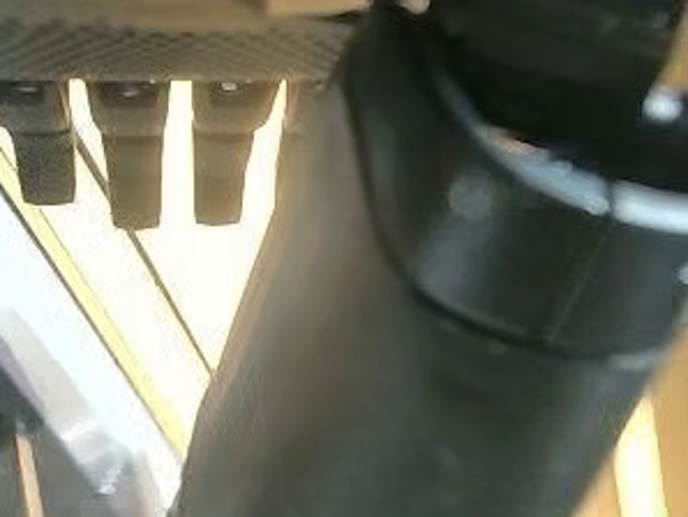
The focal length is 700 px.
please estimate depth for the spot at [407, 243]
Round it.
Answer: 2 in
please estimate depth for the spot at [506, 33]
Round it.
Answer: 2 in
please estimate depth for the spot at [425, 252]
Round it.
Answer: 2 in
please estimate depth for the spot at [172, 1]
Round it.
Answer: 2 in
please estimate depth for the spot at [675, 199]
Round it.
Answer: 2 in
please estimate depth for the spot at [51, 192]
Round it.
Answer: 5 in
